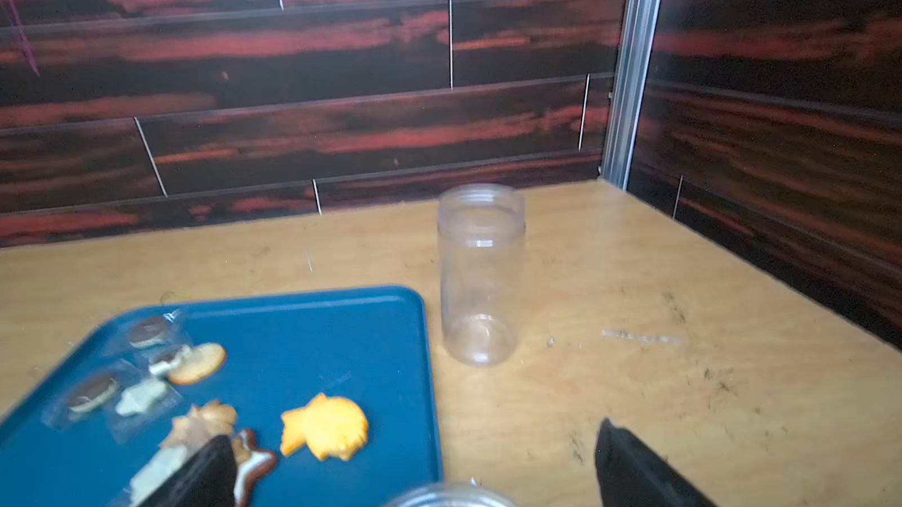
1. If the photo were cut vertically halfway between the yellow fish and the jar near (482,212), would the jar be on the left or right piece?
Right
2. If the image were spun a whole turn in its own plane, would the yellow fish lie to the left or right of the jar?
Left
